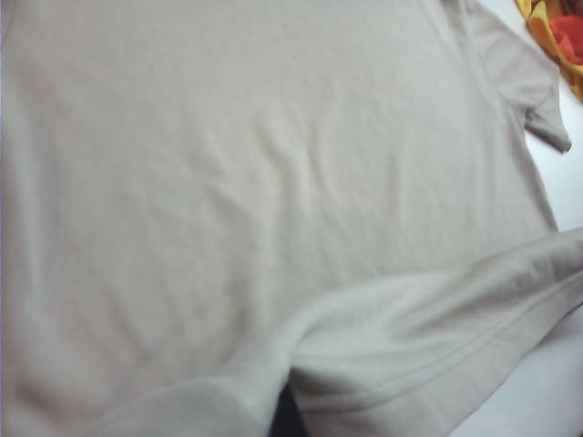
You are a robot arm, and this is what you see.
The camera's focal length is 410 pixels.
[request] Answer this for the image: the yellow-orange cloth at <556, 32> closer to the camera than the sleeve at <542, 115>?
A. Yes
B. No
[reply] B
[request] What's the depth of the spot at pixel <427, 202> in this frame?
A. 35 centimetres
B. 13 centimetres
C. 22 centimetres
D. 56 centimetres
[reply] A
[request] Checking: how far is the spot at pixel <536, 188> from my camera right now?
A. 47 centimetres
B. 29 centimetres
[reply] A
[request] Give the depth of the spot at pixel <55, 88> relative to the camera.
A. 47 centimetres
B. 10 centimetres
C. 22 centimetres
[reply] C
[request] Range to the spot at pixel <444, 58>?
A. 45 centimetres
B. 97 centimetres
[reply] A
